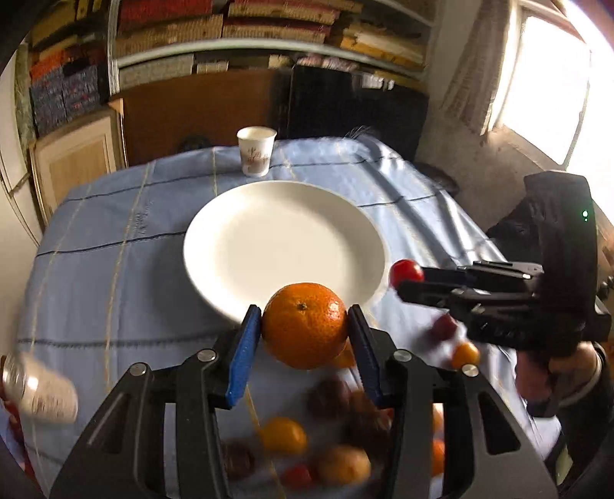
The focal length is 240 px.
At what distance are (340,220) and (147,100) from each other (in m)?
1.144

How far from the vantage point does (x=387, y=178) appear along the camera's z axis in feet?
1.615

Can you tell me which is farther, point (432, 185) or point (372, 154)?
point (372, 154)

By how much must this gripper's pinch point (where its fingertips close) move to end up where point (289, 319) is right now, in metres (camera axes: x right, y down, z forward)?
(-0.006, -0.004, -0.023)

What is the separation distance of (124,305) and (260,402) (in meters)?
0.199

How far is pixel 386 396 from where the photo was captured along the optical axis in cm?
6.2

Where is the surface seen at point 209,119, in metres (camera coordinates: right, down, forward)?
(-0.477, -0.673, 0.989)

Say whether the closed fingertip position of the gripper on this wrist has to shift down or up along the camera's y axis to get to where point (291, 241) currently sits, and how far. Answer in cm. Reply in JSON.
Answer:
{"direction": "up", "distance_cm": 5.1}

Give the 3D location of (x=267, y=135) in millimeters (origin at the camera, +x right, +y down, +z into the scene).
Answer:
(-71, -229, 415)

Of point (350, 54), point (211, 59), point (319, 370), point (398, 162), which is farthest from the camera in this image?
point (350, 54)

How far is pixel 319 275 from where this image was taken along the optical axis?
294mm

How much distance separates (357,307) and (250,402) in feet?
0.507

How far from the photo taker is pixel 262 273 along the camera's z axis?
28.5 cm

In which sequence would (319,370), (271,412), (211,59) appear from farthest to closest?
(211,59) > (319,370) > (271,412)

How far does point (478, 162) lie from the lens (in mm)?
1126

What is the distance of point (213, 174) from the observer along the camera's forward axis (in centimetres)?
43.4

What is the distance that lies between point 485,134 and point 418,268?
1481 millimetres

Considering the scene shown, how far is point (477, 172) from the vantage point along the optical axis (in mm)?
1153

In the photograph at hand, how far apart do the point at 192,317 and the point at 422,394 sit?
242 mm

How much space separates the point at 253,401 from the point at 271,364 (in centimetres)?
4.2

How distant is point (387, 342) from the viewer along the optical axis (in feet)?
0.287

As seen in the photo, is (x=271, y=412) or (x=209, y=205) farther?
(x=209, y=205)

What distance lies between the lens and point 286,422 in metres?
0.159

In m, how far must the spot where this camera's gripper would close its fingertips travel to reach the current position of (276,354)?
0.030

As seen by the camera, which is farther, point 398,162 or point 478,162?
point 478,162

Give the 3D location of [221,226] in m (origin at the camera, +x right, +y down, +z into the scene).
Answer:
(-0.115, -0.037, 0.315)

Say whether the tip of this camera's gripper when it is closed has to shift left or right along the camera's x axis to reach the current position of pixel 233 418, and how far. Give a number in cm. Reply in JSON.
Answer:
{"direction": "left", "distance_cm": 6.5}
